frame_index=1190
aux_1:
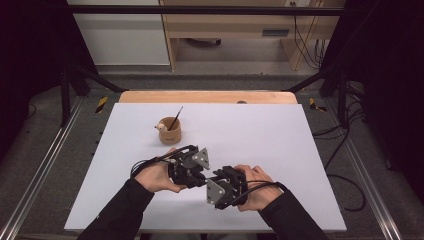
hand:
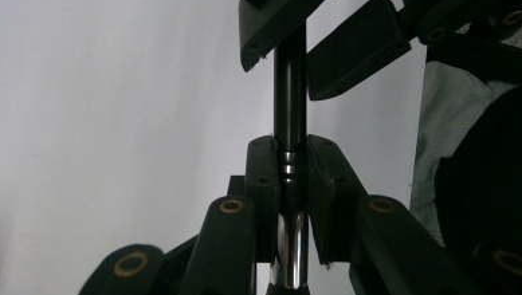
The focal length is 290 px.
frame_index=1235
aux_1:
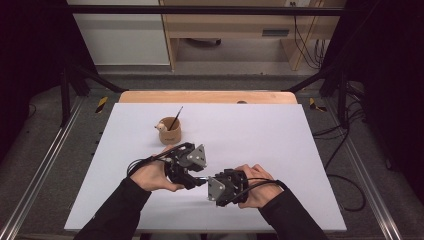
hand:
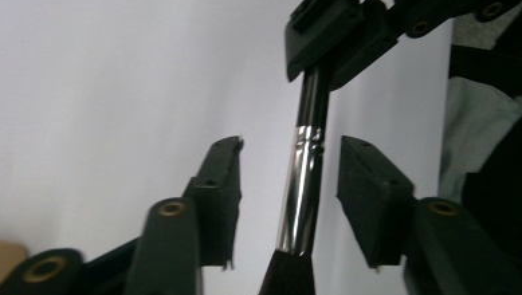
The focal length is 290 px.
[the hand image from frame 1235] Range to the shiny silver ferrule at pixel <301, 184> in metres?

0.102

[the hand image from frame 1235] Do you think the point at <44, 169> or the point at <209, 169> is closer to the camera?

point at <209, 169>

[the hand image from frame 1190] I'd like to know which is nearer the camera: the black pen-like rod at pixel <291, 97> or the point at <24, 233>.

black pen-like rod at pixel <291, 97>

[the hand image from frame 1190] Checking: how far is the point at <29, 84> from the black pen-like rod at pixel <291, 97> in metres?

0.242

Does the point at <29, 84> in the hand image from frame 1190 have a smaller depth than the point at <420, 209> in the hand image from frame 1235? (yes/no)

no

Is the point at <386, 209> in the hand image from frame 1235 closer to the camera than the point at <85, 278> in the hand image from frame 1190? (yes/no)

yes

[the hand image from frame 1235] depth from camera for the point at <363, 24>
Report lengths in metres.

0.112

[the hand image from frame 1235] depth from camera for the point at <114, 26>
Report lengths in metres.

0.265

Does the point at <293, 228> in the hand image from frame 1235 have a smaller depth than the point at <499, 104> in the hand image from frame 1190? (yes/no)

yes

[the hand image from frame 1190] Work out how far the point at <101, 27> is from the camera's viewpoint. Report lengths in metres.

0.233

